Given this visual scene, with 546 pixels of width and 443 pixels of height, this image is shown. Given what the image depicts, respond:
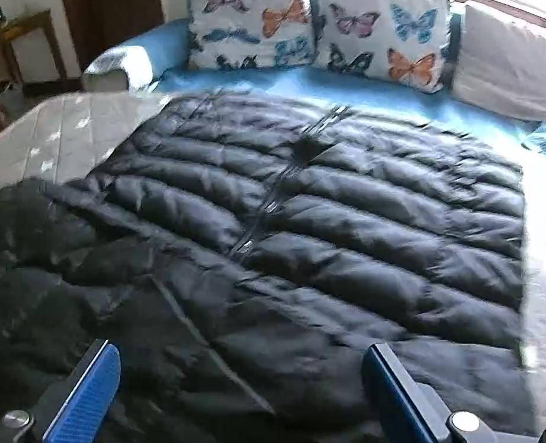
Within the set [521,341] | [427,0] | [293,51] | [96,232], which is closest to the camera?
[521,341]

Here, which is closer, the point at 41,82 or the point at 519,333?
the point at 519,333

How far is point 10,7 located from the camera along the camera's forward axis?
1.95m

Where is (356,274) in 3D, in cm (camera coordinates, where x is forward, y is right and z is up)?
(24.0, 5.6, -3.5)

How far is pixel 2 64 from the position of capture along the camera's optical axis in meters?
2.25

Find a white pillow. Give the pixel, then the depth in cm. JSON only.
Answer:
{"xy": [515, 67], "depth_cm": 121.3}

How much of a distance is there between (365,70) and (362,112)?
122.3 centimetres

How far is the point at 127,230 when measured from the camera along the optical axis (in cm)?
26.5

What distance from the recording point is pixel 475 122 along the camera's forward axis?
1.22 metres

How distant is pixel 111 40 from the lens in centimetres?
219.5

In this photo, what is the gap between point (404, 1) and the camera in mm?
1292

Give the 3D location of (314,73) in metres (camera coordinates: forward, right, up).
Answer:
(1.509, 0.191, 0.649)

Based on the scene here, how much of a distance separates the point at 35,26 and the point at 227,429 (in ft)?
9.44

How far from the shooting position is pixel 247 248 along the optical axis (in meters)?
0.27

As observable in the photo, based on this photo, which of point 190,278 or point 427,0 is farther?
point 427,0

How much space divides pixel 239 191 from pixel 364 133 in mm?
158

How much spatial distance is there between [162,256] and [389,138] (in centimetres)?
26.0

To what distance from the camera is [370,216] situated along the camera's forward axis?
281 millimetres

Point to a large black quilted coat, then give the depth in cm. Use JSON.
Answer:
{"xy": [296, 250], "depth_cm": 25.9}
